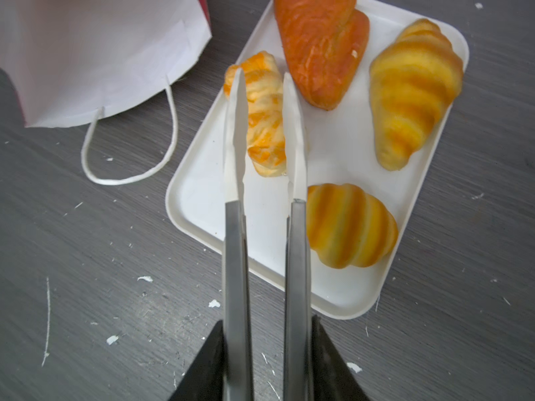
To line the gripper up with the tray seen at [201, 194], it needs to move 6.9 centimetres left.
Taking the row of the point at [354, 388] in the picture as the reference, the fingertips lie above it.
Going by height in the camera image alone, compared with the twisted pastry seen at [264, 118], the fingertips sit lower.
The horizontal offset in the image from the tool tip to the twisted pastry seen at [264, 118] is 0.1 centimetres left.
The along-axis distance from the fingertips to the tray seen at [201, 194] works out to 15.5 centimetres.
